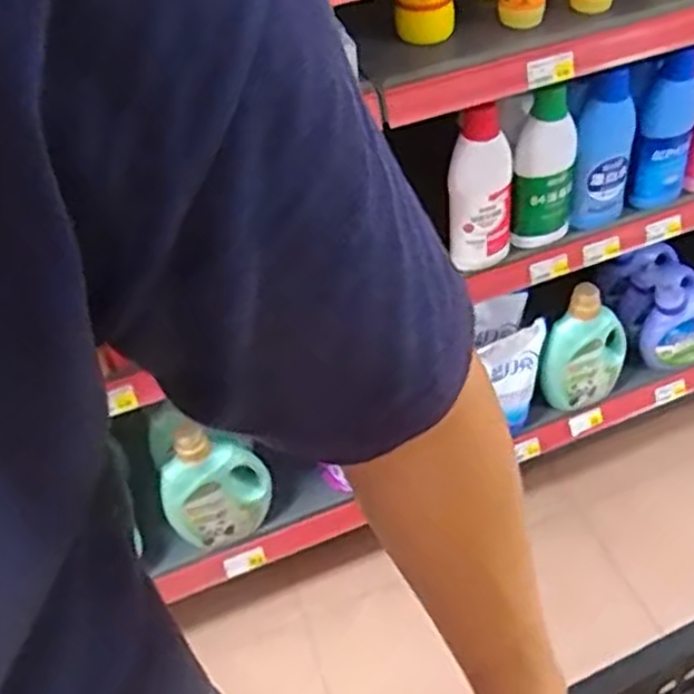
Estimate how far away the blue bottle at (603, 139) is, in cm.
110.6
